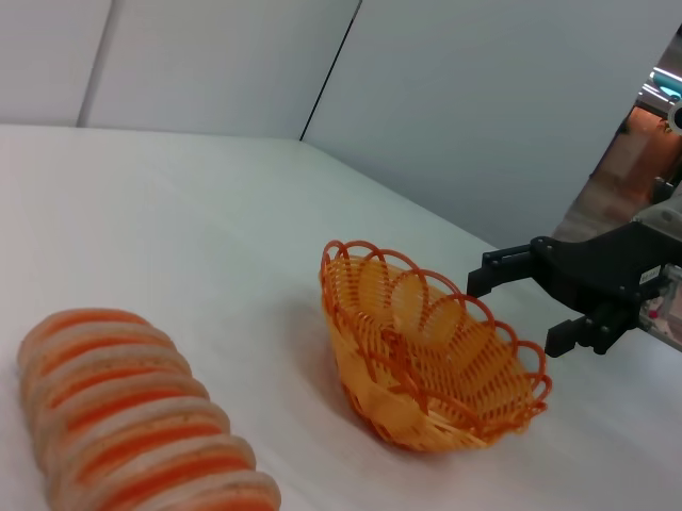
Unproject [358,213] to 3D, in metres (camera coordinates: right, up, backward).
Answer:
(0.026, 0.049, -0.696)

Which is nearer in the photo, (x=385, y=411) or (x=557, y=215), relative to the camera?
(x=385, y=411)

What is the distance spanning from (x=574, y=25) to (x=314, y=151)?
0.36 m

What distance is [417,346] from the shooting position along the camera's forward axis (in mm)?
416

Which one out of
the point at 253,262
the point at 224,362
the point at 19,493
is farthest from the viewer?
the point at 253,262

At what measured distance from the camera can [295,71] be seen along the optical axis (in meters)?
0.80

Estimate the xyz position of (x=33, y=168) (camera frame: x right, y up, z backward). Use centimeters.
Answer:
(-20.0, 6.0, -43.6)

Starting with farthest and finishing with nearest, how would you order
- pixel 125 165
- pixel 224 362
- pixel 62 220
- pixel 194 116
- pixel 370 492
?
pixel 194 116 → pixel 125 165 → pixel 62 220 → pixel 224 362 → pixel 370 492

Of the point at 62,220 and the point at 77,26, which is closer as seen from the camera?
the point at 62,220

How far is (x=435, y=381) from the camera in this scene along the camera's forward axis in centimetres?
38.7

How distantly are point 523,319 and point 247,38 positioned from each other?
40.0 cm

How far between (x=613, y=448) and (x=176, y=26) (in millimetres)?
491

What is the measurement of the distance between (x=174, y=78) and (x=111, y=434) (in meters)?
0.48

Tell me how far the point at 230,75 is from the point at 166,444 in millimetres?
554

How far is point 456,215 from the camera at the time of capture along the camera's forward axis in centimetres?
88.7

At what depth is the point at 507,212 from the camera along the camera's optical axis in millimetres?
866

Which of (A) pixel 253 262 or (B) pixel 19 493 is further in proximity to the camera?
(A) pixel 253 262

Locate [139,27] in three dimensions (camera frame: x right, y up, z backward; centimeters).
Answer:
(-16.3, 19.4, -54.9)

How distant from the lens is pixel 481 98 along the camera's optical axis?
2.745 ft

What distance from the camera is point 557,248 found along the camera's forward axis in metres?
0.44

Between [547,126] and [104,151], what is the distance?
0.55 metres

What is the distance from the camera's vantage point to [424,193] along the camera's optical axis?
0.89 metres

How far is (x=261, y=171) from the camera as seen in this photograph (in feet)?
2.22
